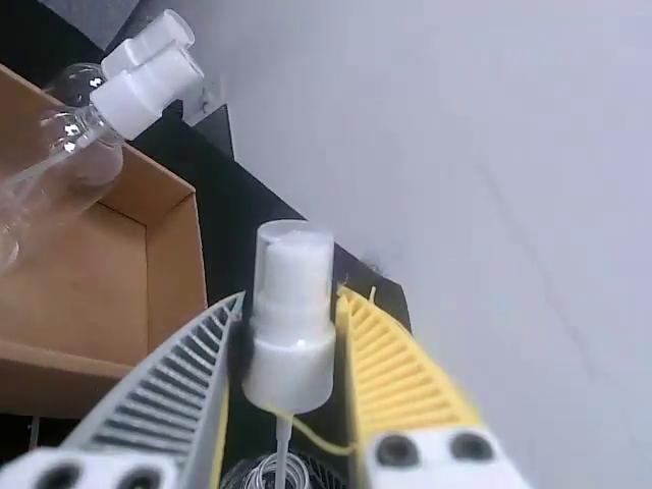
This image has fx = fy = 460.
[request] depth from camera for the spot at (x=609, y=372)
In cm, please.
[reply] About 64.2 centimetres.
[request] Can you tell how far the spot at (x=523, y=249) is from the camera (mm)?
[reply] About 741 millimetres.
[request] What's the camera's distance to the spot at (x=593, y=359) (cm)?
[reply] The camera is 65.5 centimetres from the spot at (x=593, y=359).
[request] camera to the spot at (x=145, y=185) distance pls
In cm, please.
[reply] It's about 30.8 centimetres away.
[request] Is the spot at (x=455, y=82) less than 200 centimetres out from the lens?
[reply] Yes.
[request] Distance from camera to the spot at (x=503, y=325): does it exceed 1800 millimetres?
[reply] No.
